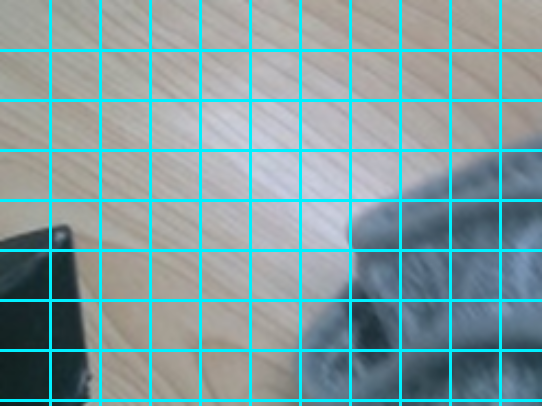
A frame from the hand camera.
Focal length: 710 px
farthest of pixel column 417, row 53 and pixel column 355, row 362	pixel column 417, row 53
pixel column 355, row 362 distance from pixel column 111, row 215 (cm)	9.4
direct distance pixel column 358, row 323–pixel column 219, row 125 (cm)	8.8
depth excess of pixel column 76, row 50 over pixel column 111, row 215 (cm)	3.6
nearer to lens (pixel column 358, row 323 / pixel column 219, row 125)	pixel column 358, row 323
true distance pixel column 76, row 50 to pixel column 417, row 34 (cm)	12.0
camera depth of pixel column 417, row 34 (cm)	23.4
